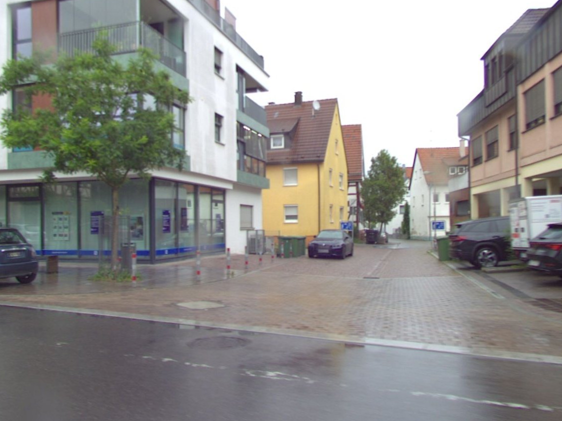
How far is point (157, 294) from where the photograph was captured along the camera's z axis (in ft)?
35.9

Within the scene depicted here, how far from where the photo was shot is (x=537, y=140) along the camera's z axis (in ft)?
63.7

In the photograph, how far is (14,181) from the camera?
17.6 meters

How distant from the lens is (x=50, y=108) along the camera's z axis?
567 inches

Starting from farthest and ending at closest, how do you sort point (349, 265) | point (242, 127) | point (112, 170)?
1. point (242, 127)
2. point (349, 265)
3. point (112, 170)

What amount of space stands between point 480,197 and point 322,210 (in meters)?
10.6

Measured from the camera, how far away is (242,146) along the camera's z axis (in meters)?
25.7

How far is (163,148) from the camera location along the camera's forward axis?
1389cm

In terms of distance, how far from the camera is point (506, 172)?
2604 centimetres

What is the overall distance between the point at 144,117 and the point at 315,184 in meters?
24.6

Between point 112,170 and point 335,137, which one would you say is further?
point 335,137

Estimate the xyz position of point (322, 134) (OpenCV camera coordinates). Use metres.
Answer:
(3.16, -5.71, 38.76)

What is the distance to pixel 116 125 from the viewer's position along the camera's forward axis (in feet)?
38.6

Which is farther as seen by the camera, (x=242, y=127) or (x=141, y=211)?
(x=242, y=127)

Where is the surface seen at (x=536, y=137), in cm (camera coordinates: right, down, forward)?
(964, -271, 1944)

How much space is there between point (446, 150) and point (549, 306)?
55289 millimetres

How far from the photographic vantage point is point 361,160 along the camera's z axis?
173 feet

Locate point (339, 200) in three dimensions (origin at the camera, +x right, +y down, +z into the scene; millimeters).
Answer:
(4759, -853, 41638)

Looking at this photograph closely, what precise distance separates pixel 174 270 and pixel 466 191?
23866 mm

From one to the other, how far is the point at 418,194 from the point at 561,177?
4123 centimetres

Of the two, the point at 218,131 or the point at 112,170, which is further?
the point at 218,131

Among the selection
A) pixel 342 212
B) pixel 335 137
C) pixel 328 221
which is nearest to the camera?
pixel 328 221

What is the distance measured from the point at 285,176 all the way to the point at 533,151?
2051cm
